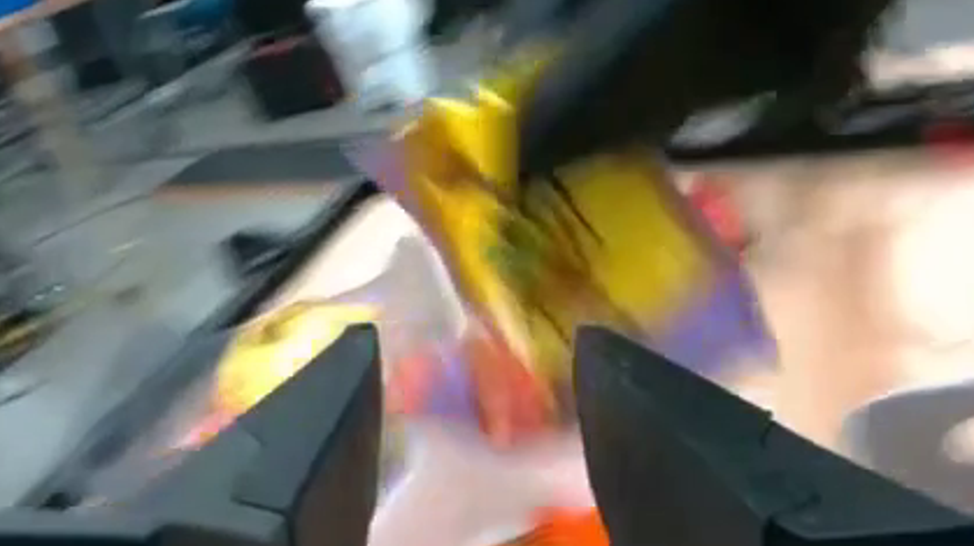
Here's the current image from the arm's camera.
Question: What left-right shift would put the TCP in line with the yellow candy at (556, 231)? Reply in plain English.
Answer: 0.015m right to line up with the yellow candy at (556, 231).

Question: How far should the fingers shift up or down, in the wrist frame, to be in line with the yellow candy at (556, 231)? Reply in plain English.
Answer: Approximately 0.009m up.

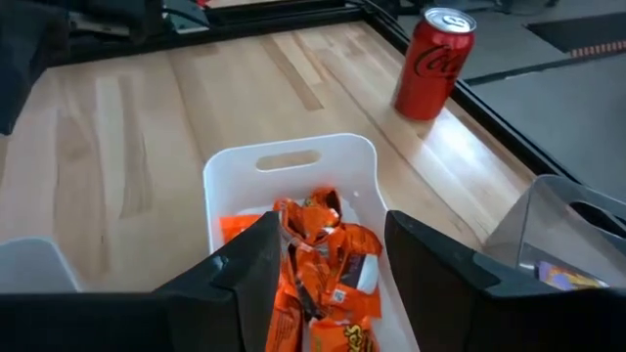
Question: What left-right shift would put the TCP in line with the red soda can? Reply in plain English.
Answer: 0.123m right to line up with the red soda can.

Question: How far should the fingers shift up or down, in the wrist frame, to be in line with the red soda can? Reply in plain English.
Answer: Approximately 0.046m up.

